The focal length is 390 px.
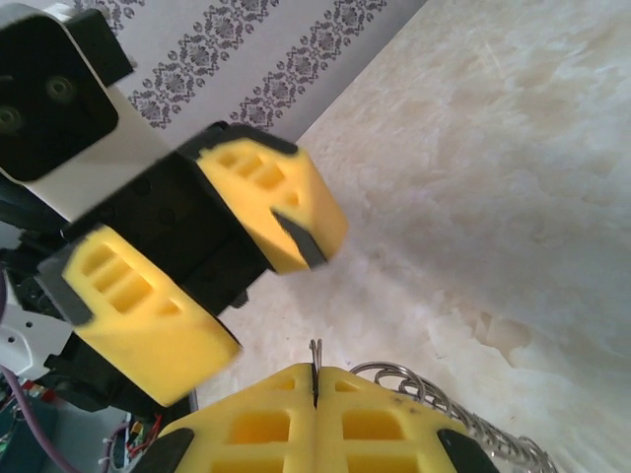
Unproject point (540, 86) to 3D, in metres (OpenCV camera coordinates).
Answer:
(0.219, -0.150, 0.373)

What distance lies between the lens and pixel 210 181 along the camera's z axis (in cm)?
14.7

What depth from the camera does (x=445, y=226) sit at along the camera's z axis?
35.1 centimetres

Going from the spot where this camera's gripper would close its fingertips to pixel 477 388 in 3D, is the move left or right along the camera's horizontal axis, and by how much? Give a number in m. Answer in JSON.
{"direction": "right", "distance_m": 0.105}

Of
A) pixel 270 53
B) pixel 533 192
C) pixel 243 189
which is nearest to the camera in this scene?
pixel 243 189

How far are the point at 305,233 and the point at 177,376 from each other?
52 millimetres

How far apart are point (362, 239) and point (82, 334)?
33.7 cm

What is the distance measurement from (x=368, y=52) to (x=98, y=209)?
2.259 feet

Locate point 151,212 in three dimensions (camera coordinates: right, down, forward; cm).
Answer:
(-6.5, -1.1, 15.2)

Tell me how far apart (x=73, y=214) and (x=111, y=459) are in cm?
45.4

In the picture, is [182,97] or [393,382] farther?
[182,97]

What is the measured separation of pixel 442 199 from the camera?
37.3cm

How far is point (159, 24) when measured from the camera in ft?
1.93

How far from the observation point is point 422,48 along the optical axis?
22.79 inches

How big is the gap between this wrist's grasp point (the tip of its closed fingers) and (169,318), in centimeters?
4.1

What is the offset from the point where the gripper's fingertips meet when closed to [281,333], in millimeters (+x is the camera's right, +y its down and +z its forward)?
(-37, 64, 320)

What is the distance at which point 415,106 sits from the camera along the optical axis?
499 mm

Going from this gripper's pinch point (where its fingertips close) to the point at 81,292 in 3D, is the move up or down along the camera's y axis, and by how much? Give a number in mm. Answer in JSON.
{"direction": "up", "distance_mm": 21}

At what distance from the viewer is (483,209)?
0.33 m

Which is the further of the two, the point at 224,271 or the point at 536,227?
the point at 536,227

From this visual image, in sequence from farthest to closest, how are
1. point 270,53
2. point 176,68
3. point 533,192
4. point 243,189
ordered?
point 270,53
point 176,68
point 533,192
point 243,189

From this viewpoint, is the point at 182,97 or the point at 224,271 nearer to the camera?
the point at 224,271

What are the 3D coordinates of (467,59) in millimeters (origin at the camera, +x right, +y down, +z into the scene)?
(191, -227, 483)

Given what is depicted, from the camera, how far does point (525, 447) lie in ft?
0.69

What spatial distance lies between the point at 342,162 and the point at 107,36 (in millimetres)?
424

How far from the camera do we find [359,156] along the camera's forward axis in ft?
1.71

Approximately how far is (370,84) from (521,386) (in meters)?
0.52
